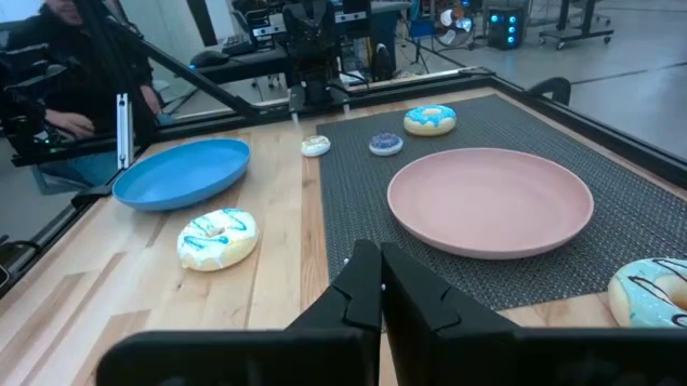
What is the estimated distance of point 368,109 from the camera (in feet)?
2.386

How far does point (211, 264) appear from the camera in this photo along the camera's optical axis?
1.115 ft

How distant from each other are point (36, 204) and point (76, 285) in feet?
0.995

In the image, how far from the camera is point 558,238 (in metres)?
0.287

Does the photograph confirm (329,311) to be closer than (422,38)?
Yes

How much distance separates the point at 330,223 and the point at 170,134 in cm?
51.1

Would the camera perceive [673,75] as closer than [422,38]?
Yes

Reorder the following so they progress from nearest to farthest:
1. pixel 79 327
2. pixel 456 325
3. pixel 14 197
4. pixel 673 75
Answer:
pixel 456 325 < pixel 79 327 < pixel 14 197 < pixel 673 75

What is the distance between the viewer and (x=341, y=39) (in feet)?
1.893

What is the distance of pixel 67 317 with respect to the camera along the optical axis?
327mm

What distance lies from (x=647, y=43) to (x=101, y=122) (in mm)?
4313

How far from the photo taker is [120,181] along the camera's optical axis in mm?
510

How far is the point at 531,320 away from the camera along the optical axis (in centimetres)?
25.6

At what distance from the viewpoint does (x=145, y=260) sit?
0.387 m

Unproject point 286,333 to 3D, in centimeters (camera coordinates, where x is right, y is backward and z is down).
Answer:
(-0.6, -3.5, 1.4)

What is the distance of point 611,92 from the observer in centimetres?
246.1

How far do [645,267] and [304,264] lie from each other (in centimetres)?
27.3

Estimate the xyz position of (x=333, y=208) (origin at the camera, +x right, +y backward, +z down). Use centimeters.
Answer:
(-1.1, -42.4, 1.8)

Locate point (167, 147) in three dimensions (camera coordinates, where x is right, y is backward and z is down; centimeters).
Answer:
(-35.3, -70.3, -9.1)

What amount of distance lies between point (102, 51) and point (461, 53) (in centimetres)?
382.9

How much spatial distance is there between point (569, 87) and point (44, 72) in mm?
1005

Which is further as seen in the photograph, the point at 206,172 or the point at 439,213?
the point at 206,172

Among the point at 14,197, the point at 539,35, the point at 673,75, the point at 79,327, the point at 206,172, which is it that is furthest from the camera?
the point at 539,35
